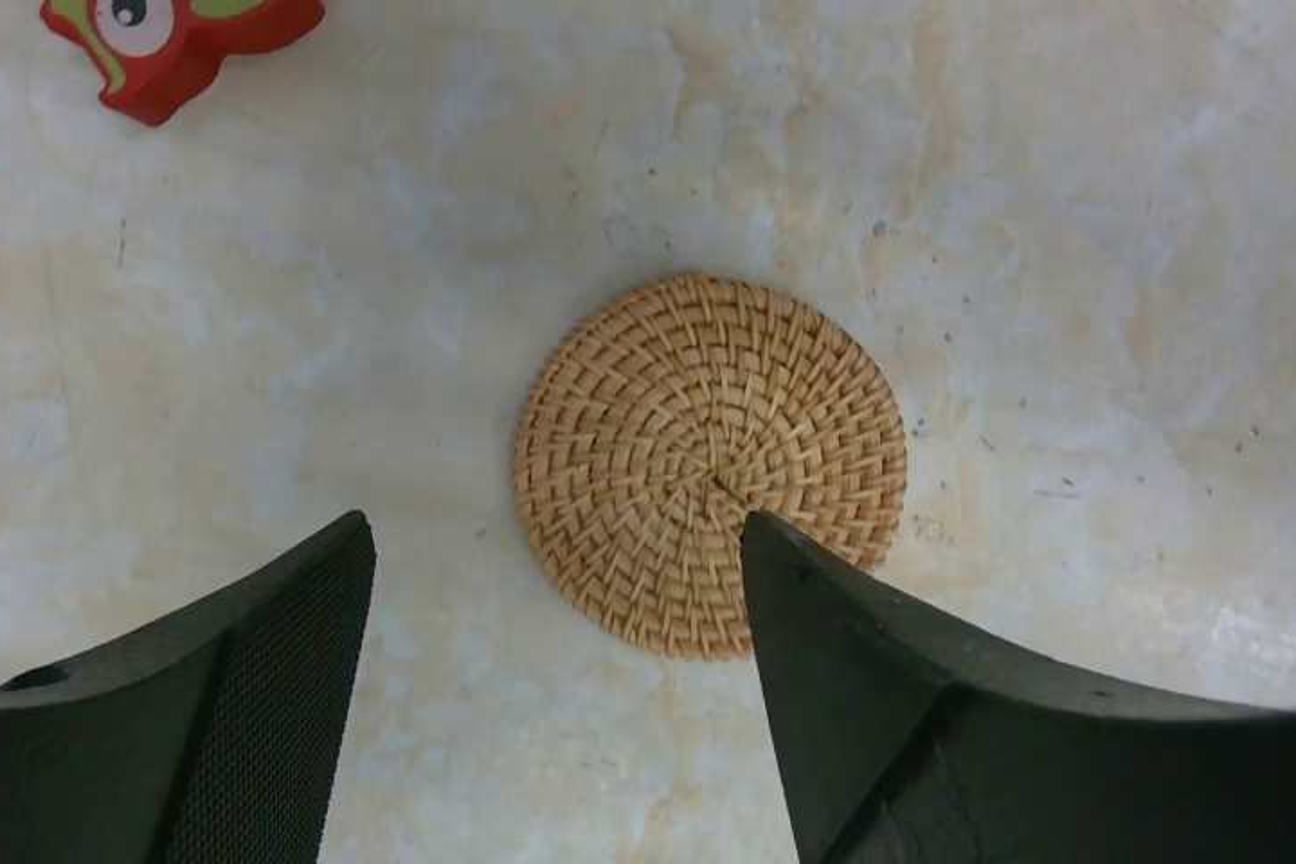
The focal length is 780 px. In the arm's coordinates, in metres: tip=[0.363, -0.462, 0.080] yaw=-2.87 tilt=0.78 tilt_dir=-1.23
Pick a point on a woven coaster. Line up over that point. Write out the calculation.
Woven coaster: at (710, 414)
Spot straight below the gripper: (569, 491)
Error right in the picture ≈ 0.034 m
Error up in the picture ≈ 0.019 m
Picture right, in the arm's axes = (cos(yaw), sin(yaw)) = (cos(-2.87), sin(-2.87)) = (-0.963, -0.268)
Picture up, in the arm's axes = (-sin(yaw), cos(yaw)) = (0.268, -0.963)
Move = error right · picture right + error up · picture up = 0.034 · (-0.963, -0.268) + 0.019 · (0.268, -0.963) = (-0.028, -0.027) m
Target = tip + move = (0.363, -0.462) + (-0.028, -0.027) = (0.335, -0.489) m
Distance to move = √((-0.028)² + (-0.027)²) = 0.039 m
Lined up to begin with (within 0.02 m)? 0.039 ≥ 0.02, so no
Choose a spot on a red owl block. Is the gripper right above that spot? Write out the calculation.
Red owl block: at (159, 44)
Spot straight below the gripper: (569, 491)
Error right in the picture ≈ -0.093 m
Error up in the picture ≈ 0.104 m
Picture right, in the arm's axes = (cos(yaw), sin(yaw)) = (cos(-2.87), sin(-2.87)) = (-0.963, -0.268)
Picture up, in the arm's axes = (-sin(yaw), cos(yaw)) = (0.268, -0.963)
Move = error right · picture right + error up · picture up = -0.093 · (-0.963, -0.268) + 0.104 · (0.268, -0.963) = (0.117, -0.075) m
Target = tip + move = (0.363, -0.462) + (0.117, -0.075) = (0.480, -0.537) m
Distance to move = √(0.117² + (-0.075)²) = 0.139 m
Lined up (within 0.02 m)? 0.139 ≥ 0.02, so no
